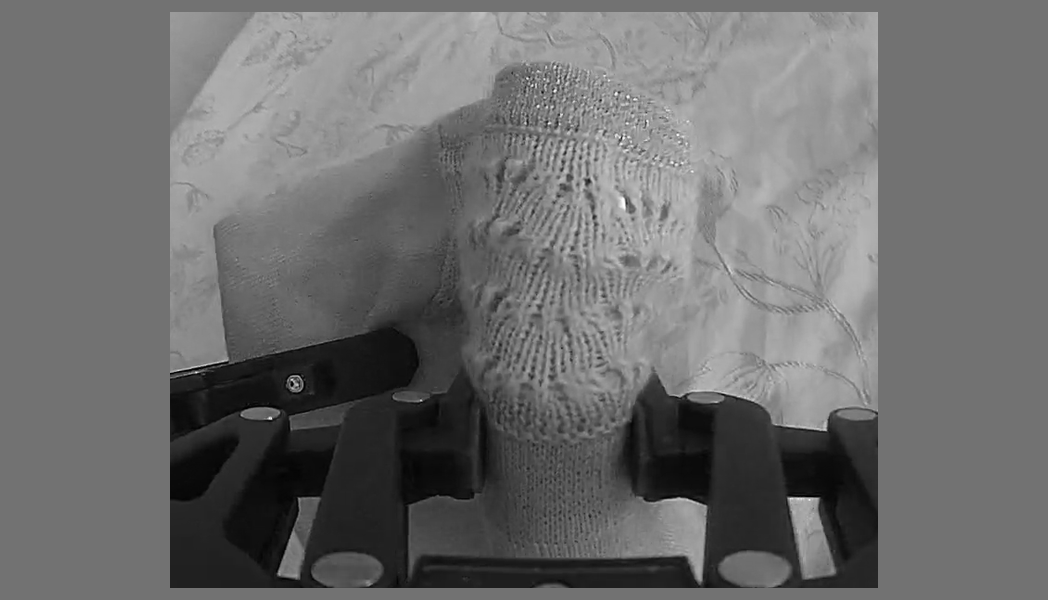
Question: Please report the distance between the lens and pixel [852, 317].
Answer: about 24.7 cm

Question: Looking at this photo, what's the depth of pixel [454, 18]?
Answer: about 55.4 cm

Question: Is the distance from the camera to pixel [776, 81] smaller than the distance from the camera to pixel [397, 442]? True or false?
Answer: false

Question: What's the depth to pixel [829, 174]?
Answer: about 27.8 cm

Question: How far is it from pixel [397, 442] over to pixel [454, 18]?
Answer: about 53.5 cm

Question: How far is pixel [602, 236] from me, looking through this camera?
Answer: about 10.5 cm

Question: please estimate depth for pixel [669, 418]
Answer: about 10.4 cm

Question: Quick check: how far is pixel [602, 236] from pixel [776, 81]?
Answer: about 26.1 cm

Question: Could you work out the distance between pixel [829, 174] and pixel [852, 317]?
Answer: about 7.0 cm

